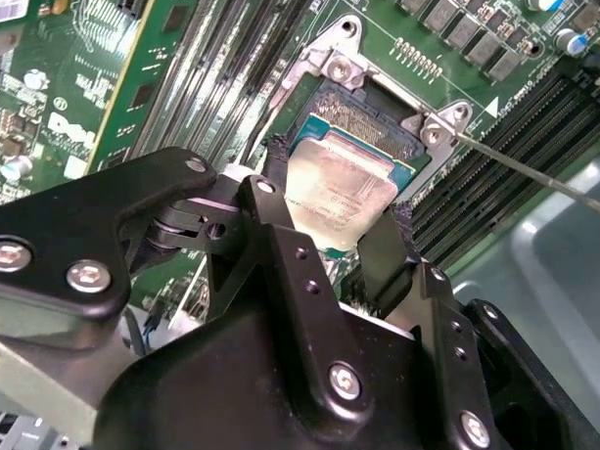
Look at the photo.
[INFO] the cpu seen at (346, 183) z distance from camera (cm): 14.4
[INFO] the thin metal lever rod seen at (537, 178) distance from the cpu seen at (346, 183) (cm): 6.1
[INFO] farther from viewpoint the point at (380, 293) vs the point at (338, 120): point at (338, 120)
